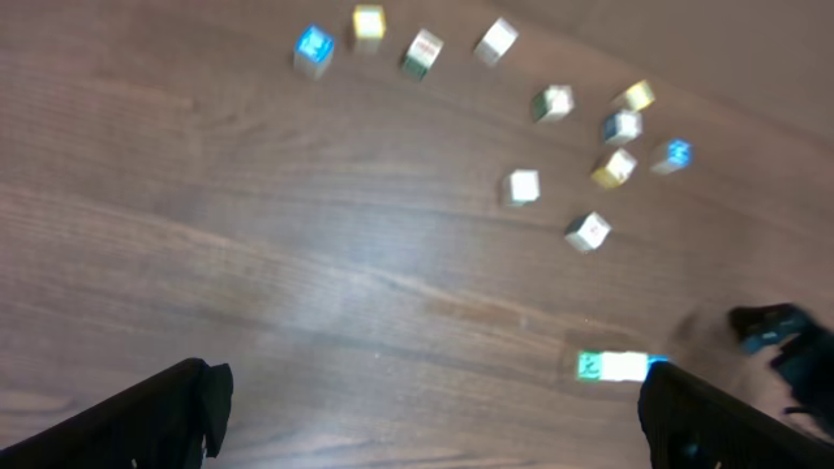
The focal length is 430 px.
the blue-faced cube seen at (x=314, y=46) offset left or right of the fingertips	left by 106 millimetres
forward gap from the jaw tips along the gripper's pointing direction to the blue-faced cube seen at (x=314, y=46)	399 millimetres
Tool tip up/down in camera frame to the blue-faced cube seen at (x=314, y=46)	up
